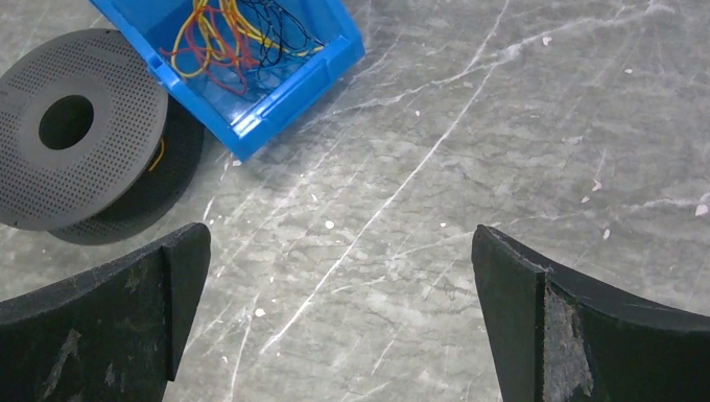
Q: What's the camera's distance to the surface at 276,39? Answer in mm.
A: Relative to the camera, the surface at 276,39 sits at a depth of 464 mm.
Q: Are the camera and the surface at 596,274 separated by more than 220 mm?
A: yes
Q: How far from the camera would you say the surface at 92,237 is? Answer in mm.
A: From where the picture was taken, the surface at 92,237 is about 435 mm away.
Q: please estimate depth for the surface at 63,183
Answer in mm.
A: From the lens, the surface at 63,183 is about 383 mm away.
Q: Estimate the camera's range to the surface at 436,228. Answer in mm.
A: The surface at 436,228 sits 386 mm from the camera.
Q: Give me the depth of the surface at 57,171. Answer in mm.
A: From the viewpoint of this photo, the surface at 57,171 is 387 mm away.
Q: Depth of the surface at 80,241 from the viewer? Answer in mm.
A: From the viewpoint of this photo, the surface at 80,241 is 437 mm away.
